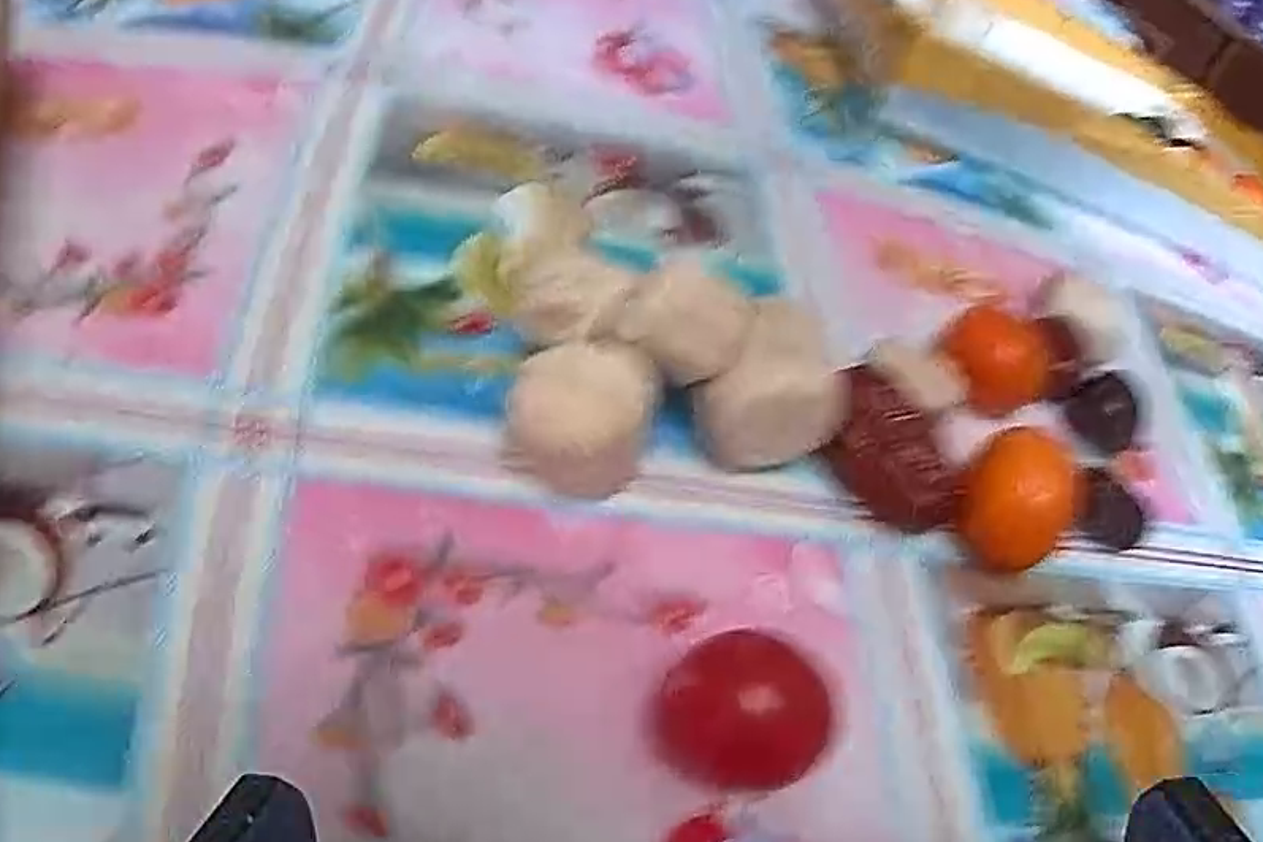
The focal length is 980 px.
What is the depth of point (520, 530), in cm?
19.7
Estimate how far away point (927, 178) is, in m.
0.37
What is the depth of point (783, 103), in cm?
35.9
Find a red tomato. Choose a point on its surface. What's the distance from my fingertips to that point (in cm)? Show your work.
Where the fingertips would meet: pixel (720, 752), depth ≈ 13.1 cm
Red tomato: pixel (739, 708), depth ≈ 16.3 cm
Forward = object depth - fingertip depth = 16.3 - 13.1 = 3.2 cm
Right of the fingertips ≈ 0.3 cm
Down from the fingertips ≈ 0.1 cm
Straight-line distance = √(forward² + right² + down²) = √(3.2² + 0.3² + 0.1²) = 3.2 cm
